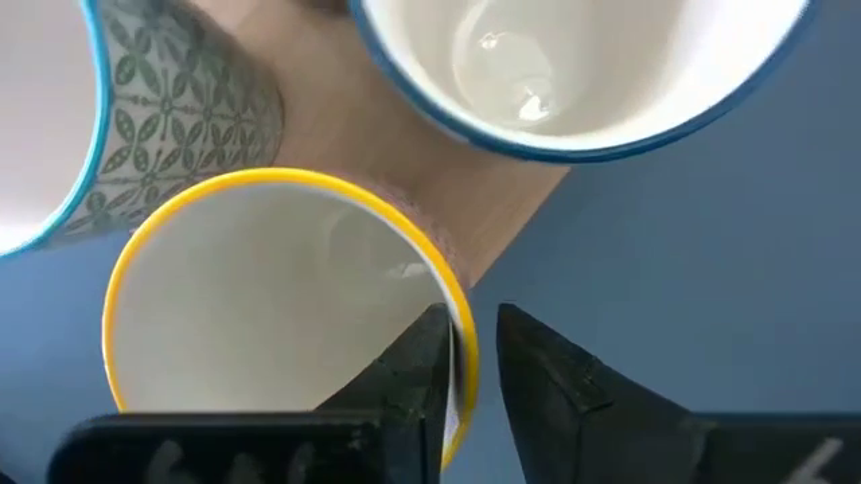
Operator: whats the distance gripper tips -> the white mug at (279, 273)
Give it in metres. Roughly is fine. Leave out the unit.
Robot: 0.08
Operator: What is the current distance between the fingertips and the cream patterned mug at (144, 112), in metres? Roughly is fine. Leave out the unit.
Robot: 0.09
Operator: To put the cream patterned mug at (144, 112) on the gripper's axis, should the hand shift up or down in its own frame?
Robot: up
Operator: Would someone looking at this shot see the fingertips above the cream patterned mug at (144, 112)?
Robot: no
